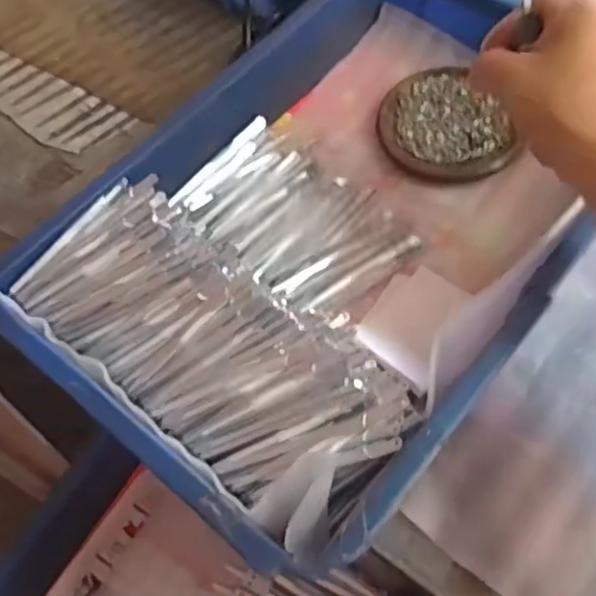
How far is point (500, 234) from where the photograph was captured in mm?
482

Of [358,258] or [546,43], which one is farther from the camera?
[358,258]

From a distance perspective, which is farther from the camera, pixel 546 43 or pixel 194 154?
pixel 194 154

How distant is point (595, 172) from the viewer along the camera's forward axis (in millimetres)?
329

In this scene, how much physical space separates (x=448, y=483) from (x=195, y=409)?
15.9 cm

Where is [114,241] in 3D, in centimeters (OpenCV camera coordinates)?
(-11.6, -3.5, 43.3)

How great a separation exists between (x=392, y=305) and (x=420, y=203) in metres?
0.10

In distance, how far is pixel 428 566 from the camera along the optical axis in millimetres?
384

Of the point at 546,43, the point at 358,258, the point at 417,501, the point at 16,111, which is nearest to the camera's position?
the point at 546,43

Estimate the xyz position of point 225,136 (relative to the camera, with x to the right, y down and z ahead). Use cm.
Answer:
(-5.6, -12.4, 52.9)

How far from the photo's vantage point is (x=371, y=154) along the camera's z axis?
1.800 ft

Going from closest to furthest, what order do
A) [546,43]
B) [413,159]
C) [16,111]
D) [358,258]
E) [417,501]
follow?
[546,43]
[417,501]
[358,258]
[413,159]
[16,111]

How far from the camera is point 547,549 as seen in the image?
378mm

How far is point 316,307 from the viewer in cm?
47.0

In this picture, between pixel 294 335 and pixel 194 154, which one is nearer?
pixel 294 335

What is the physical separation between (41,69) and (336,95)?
0.29 metres

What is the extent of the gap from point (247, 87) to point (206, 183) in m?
0.08

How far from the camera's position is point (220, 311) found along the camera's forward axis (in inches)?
15.98

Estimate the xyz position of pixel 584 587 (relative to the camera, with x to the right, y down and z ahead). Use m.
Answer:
(0.158, 0.160, 0.364)

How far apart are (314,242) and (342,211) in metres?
0.03

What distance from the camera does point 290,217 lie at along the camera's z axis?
495 mm

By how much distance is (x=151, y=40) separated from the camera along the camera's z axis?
664mm

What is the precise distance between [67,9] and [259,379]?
51.7 centimetres
